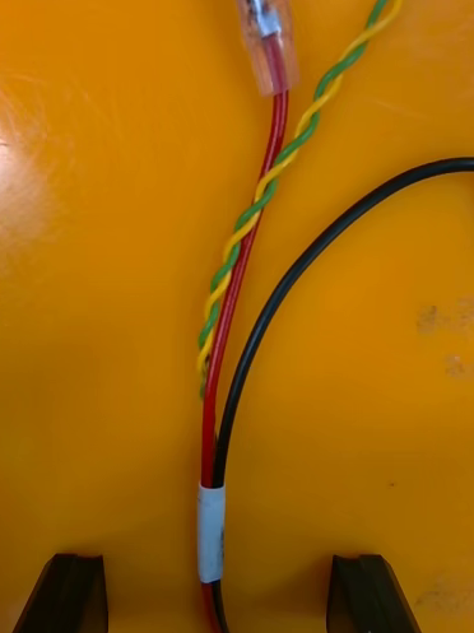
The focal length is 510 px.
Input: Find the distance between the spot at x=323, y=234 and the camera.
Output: About 7.5 centimeters
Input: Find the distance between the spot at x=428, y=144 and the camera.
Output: About 7.1 centimeters
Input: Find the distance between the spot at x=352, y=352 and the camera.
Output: About 8.3 centimeters
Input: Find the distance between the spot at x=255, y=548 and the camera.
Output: About 9.7 centimeters
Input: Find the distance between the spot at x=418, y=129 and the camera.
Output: About 7.1 centimeters
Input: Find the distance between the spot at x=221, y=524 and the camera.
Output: About 9.0 centimeters
